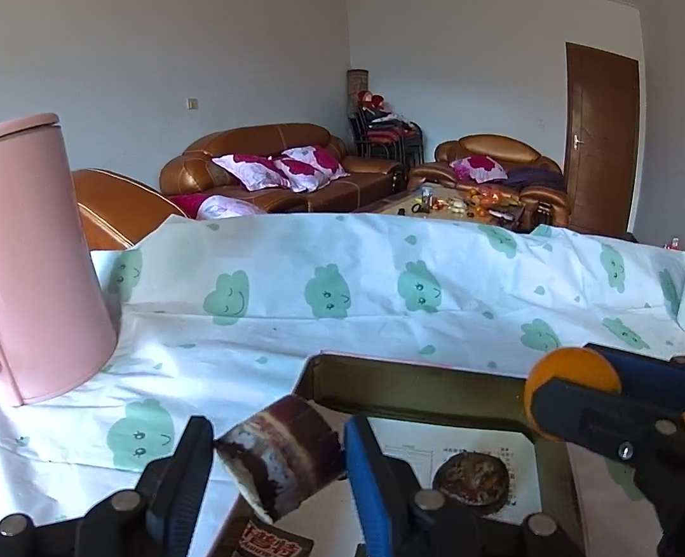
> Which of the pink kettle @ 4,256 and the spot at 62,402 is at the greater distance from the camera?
the spot at 62,402
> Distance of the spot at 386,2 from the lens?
about 382.7 cm
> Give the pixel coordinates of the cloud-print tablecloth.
353,288
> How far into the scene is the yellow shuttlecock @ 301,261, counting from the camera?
yellow shuttlecock not visible
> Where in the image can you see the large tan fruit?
no large tan fruit visible
